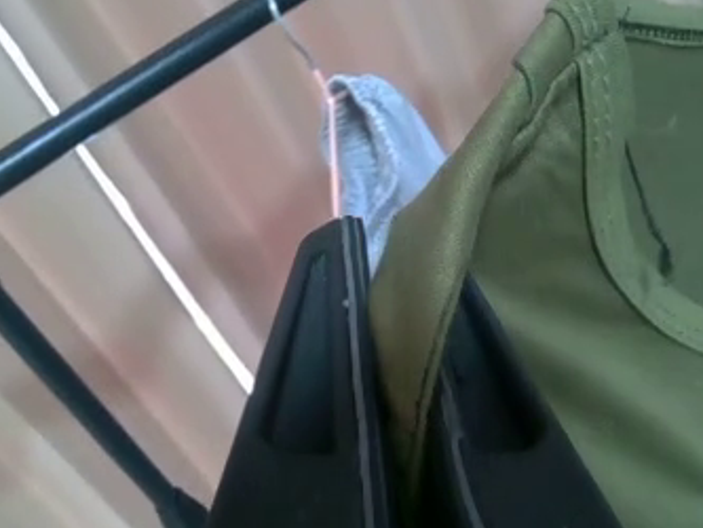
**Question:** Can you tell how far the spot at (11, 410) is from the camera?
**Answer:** ~64.5 cm

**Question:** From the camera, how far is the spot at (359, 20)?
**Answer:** ~65.2 cm

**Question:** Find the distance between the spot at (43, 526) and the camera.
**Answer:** ~70.6 cm

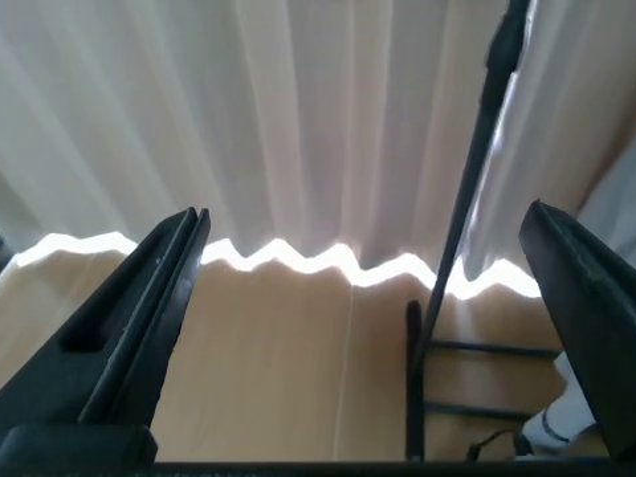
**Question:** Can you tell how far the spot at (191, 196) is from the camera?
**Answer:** ~101.0 cm

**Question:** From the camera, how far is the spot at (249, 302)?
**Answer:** ~110.0 cm

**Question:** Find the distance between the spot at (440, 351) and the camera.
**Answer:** ~103.1 cm

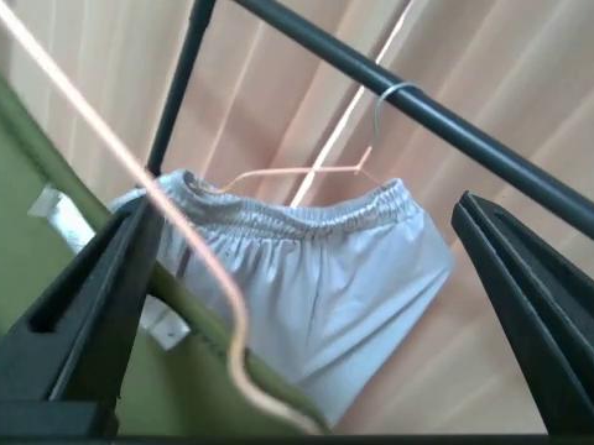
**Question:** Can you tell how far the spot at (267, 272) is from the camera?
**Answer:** ~41.0 cm

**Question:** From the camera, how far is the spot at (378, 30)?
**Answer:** ~48.6 cm

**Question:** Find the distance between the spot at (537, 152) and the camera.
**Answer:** ~45.2 cm

